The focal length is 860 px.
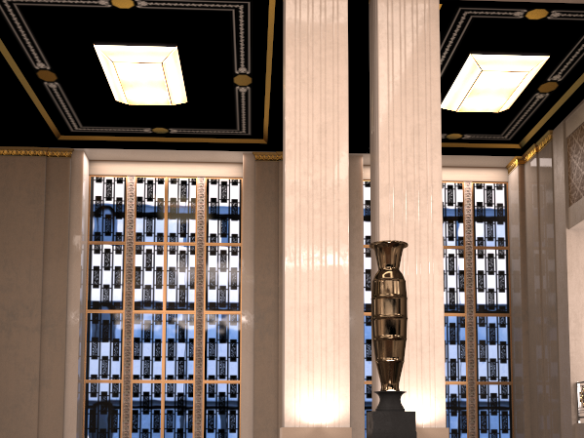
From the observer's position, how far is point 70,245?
1612 centimetres

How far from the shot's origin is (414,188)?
960 cm

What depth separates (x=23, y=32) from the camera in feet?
40.5

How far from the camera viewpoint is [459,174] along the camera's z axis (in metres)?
17.4

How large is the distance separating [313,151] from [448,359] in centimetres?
817

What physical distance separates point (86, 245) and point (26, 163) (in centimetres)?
183

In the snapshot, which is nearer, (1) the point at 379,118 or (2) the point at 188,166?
(1) the point at 379,118

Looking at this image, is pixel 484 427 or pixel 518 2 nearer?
pixel 518 2

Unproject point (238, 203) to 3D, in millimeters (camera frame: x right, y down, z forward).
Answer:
(-1051, -288, 17074)

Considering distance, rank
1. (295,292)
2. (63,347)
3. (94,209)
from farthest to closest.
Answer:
(94,209)
(63,347)
(295,292)

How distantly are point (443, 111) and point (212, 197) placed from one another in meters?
4.80

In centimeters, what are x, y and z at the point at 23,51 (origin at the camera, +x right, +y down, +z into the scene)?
(-386, -237, 1290)

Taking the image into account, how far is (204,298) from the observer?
16563 millimetres

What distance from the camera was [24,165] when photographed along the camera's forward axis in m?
16.4

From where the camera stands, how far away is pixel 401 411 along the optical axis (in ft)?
25.1

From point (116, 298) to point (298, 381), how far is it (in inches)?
325

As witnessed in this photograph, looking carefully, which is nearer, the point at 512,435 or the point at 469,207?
the point at 512,435

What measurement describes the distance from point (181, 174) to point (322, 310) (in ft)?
27.9

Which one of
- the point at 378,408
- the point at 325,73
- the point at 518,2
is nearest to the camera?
the point at 378,408

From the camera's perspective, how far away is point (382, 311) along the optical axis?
782 cm

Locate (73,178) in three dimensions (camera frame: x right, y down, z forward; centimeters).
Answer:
(-410, -75, 1645)

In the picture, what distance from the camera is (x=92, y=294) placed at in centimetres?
1650

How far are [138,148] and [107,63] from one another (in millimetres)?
3630
